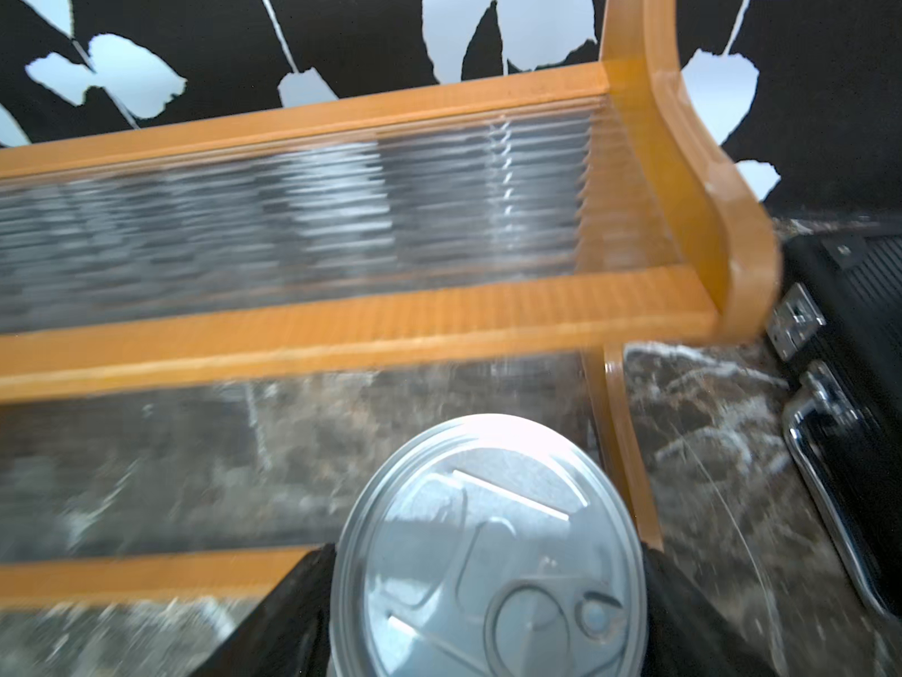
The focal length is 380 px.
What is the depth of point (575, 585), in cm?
8.7
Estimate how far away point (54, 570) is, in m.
0.236
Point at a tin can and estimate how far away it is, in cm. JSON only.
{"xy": [489, 574], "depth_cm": 8.9}
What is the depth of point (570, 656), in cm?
8.1
